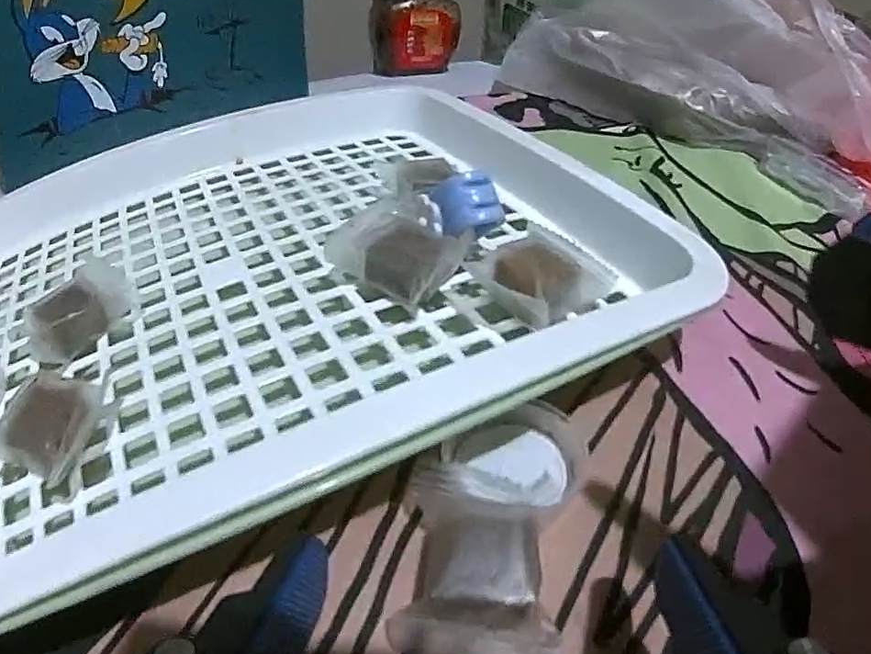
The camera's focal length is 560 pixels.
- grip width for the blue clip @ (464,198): 2 centimetres
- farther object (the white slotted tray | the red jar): the red jar
